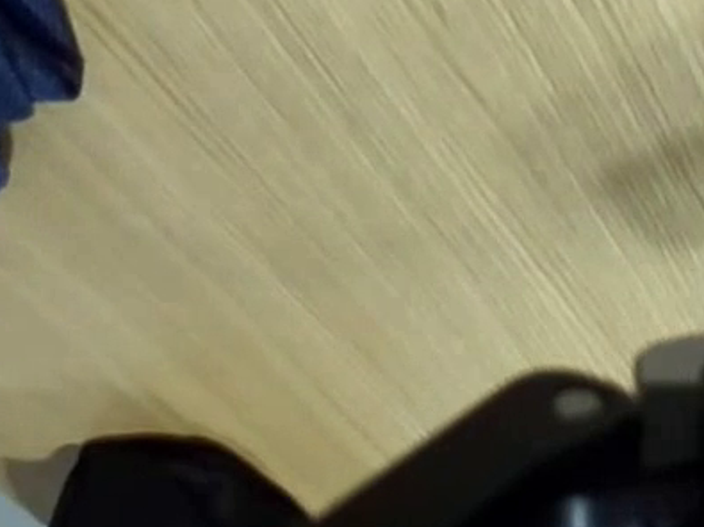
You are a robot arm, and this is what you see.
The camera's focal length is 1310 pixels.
1. Give me the depth of the spot at pixel (360,392).
26.9 inches.
2. The spot at pixel (24,294) further away than the spot at pixel (52,476)?
No.
3. Which is nearest the camera out of the spot at pixel (147,517) and the spot at pixel (90,125)?
The spot at pixel (90,125).
4. farther from camera: the spot at pixel (40,273) than the spot at pixel (220,216)?
Yes.
5. Determine the distance from the spot at pixel (220,216) to the spot at pixel (90,125).
2.7 inches.
6. Estimate the distance that separates the spot at pixel (52,476) and the spot at pixel (24,294).
8.6 inches.
7. How far is the spot at pixel (360,392) away from the spot at pixel (147,517)?
6.4 inches.
